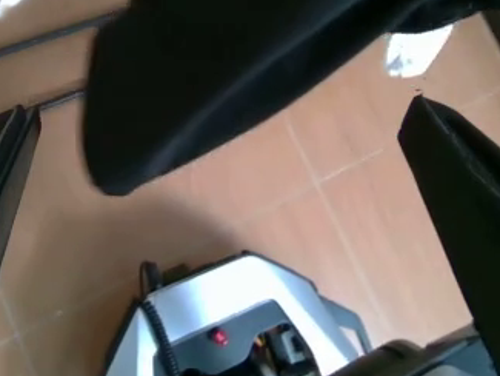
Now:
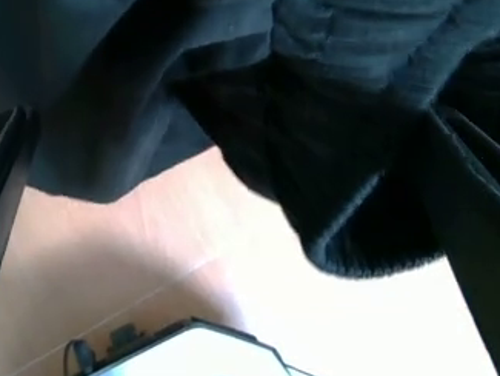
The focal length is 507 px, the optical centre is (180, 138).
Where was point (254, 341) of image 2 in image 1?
[294, 273]
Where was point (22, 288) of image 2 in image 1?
[86, 231]
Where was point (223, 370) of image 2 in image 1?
[271, 293]
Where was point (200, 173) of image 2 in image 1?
[241, 145]
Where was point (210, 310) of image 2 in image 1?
hidden
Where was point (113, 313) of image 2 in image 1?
[163, 259]
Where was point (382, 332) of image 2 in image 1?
[392, 294]
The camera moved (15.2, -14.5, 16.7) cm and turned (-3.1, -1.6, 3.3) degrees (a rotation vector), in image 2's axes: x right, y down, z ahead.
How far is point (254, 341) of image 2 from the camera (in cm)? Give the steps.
Match in image 1: (294, 273)
Lens distortion: small
Without the rotation = (294, 273) rotated by (3.1, 1.6, -3.3) degrees = (314, 238)
Parallax in y = 238 - 341 = -103 px
Pixels from centre = 238 - 138 = 100 px
Depth = (focal length × move down - pixels from centre × move ahead) / parallax = (507 × (-14.5) - 100 × 16.7) / (-103) = (-7351.5 - 1670) / (-103) = -9021.5 / (-103) = 87.6 cm
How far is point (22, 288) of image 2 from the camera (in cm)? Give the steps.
Match in image 1: (86, 231)
Lens distortion: small
Without the rotation = (86, 231) rotated by (3.1, 1.6, -3.3) degrees = (106, 207)
Parallax in x = 106 - 22 = 84 px
Pixels from centre = 106 - 180 = -74 px
Depth = (focal length × move right - pixels from centre × move ahead) / parallax = (507 × 15.2 - (-74) × 16.7) / 84 = (7706.4 - (-1235.8)) / 84 = 8942.2 / 84 = 106.5 cm
